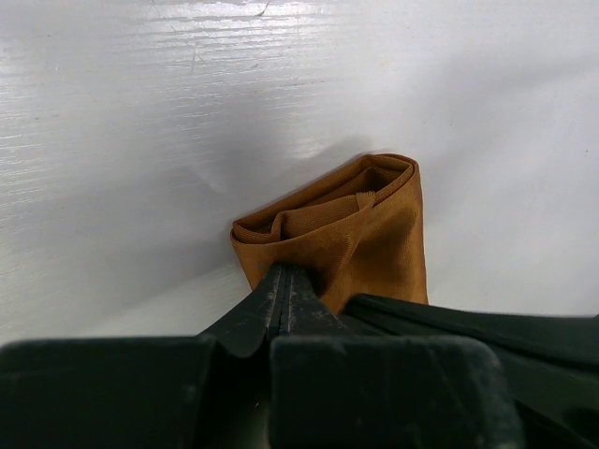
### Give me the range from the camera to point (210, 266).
Approximately 15.5cm.

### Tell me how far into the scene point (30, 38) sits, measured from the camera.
10.0cm from the camera.

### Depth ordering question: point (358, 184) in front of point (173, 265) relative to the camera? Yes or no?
no

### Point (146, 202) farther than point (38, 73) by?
About 2.9cm.

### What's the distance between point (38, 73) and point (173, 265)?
Somewhere around 7.7cm.

